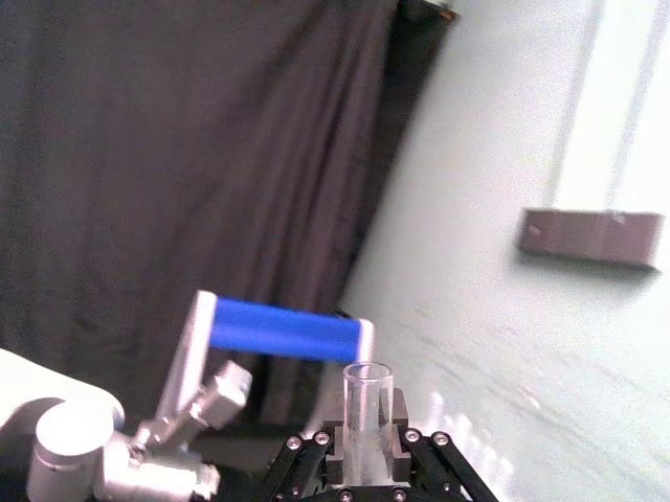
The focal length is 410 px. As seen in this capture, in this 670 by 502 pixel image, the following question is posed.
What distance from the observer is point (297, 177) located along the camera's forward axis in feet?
3.724

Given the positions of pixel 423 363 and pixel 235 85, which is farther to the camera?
pixel 235 85

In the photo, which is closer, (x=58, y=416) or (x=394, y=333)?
(x=58, y=416)

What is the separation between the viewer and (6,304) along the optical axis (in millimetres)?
1093

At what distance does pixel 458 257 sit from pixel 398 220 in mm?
329

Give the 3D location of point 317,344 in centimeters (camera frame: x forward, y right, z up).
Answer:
(66.1, -3.4, -13.9)

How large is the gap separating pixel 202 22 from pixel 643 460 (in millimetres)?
1406

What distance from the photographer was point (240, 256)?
119.4 centimetres

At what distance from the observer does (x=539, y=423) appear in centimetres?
77.5

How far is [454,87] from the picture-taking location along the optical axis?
123.6 cm

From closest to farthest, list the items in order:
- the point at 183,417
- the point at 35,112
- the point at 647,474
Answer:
the point at 183,417 → the point at 647,474 → the point at 35,112

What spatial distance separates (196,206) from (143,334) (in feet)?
1.297

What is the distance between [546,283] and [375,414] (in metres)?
0.794

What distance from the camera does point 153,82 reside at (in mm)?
1143

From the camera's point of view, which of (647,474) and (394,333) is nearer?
(647,474)

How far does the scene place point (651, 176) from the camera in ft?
2.287

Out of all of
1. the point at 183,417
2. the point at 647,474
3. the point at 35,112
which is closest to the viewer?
the point at 183,417

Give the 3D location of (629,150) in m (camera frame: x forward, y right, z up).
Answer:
(0.738, 0.525, 0.195)

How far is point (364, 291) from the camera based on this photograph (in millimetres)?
1442

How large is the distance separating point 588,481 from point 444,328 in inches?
17.64

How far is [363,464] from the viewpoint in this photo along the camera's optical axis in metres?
0.141

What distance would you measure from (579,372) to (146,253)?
3.578 ft

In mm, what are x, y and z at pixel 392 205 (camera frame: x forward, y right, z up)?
(1404, 180, 178)
